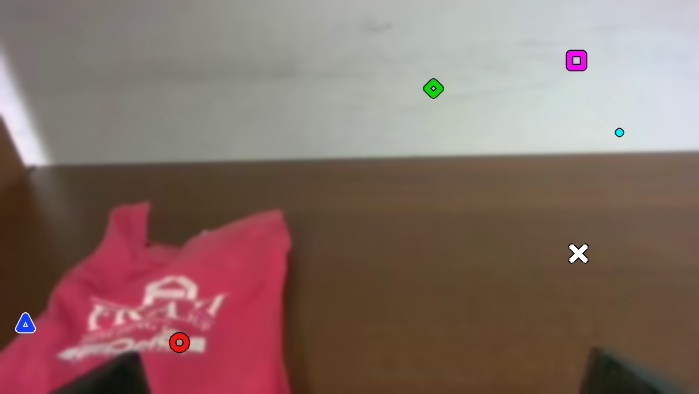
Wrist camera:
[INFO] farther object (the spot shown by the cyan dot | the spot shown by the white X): the spot shown by the cyan dot
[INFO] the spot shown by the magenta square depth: 0.546 m
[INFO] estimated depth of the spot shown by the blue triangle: 0.382 m
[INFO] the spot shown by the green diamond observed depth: 0.583 m
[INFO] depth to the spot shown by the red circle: 0.294 m
